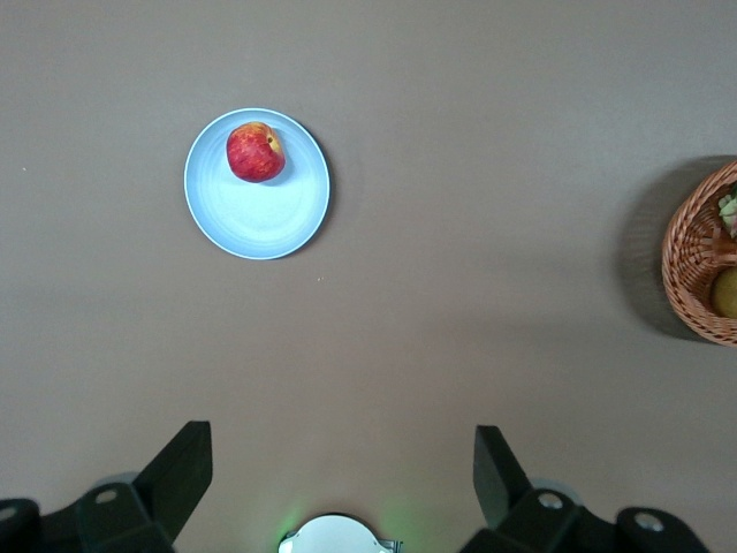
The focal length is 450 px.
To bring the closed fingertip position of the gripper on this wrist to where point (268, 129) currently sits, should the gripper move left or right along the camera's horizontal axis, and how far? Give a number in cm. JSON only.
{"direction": "left", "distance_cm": 11.0}

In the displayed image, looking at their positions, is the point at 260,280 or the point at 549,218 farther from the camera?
the point at 260,280

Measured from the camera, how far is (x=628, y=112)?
0.569m

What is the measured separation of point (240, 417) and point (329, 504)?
8.07 inches

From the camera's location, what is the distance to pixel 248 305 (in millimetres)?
661

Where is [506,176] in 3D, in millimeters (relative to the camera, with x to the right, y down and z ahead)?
(180, -140, 597)

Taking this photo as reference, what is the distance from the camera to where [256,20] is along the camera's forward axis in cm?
57.7

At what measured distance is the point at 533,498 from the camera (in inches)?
4.21

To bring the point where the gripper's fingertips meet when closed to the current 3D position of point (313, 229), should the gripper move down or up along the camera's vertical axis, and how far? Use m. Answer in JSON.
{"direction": "up", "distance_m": 0.132}

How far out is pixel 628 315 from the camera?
0.626 m

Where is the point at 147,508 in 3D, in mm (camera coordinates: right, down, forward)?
(-55, 56, 109)

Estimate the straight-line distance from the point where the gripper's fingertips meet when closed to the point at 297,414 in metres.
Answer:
0.559

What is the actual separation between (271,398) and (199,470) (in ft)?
1.877

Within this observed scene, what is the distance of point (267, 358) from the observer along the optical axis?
677 millimetres

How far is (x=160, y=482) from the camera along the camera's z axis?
115 millimetres

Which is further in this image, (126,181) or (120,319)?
(120,319)

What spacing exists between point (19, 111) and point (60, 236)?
0.179m

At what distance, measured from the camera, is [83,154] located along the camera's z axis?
2.063ft

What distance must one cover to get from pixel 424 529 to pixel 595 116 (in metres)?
0.667

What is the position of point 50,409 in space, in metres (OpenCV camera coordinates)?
(-0.526, 0.209, 0.723)

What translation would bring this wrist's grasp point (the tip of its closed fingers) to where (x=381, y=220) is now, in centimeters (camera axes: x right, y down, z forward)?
(2.4, -14.7, 45.7)

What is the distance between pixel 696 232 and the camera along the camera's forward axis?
1.868ft

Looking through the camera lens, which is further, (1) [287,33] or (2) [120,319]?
(2) [120,319]

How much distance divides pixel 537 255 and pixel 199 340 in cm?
51.1

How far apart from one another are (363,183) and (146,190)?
31.1 centimetres
